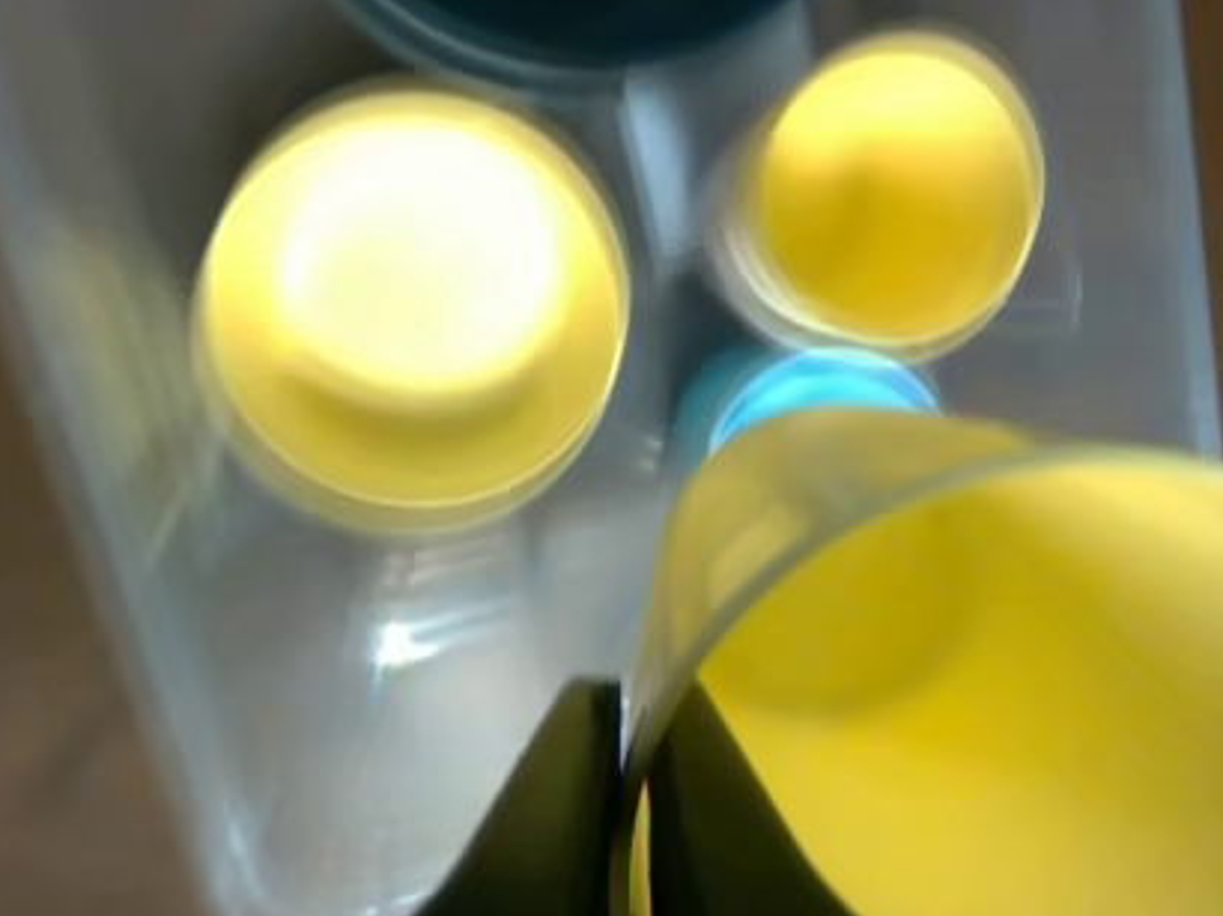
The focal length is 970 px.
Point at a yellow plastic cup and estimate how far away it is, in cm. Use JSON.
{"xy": [881, 207], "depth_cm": 27.1}
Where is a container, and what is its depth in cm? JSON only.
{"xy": [350, 663], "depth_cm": 36.7}
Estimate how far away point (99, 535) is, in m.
0.343
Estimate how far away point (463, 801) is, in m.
0.386
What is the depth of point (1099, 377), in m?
0.404
